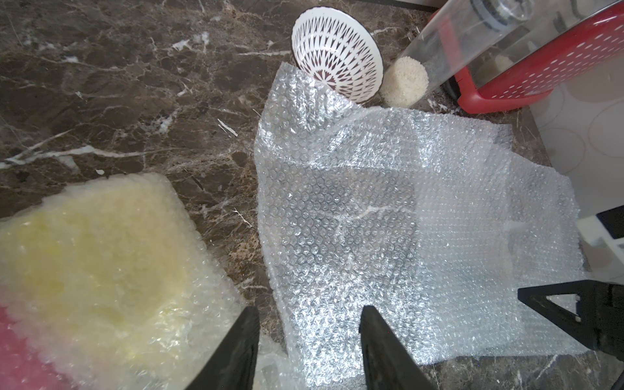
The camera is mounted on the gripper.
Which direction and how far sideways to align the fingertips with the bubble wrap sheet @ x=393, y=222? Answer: 113 mm to the right or so.
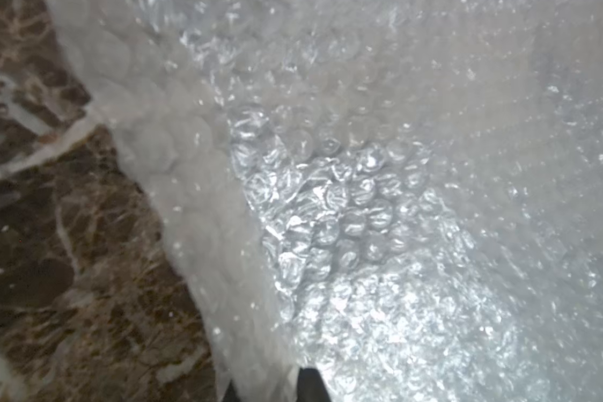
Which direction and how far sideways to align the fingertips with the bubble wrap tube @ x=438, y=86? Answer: 54 mm to the right or so.
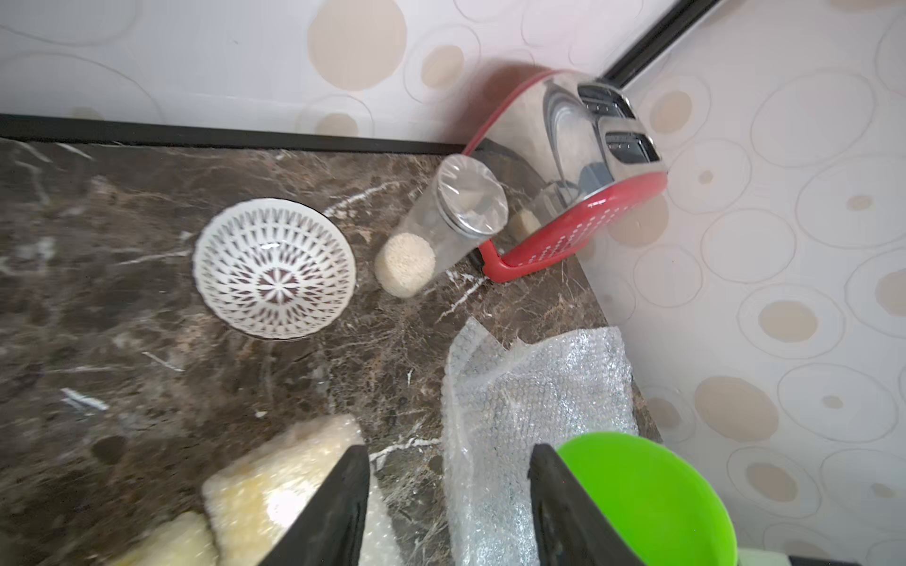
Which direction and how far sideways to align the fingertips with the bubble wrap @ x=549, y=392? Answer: 137 mm to the right or so.
